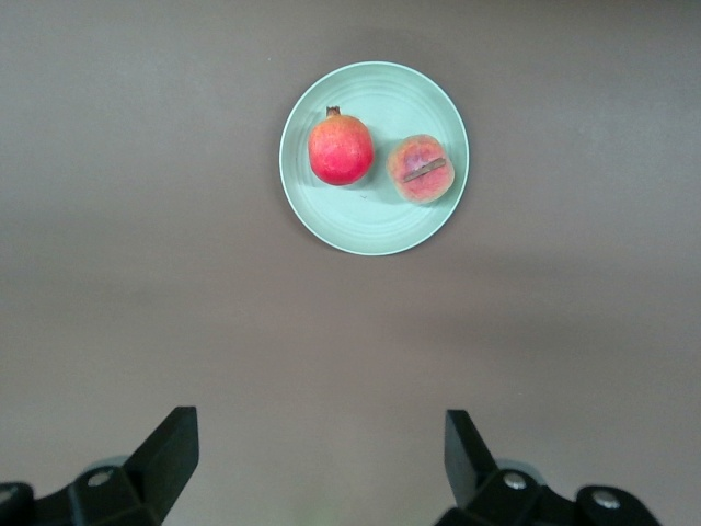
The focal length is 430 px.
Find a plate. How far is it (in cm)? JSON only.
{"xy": [364, 218], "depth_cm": 54.1}
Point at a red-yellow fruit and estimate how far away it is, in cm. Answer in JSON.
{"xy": [342, 152], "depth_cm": 46.2}
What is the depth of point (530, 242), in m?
0.55
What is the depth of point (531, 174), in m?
0.53
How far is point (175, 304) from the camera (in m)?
0.58
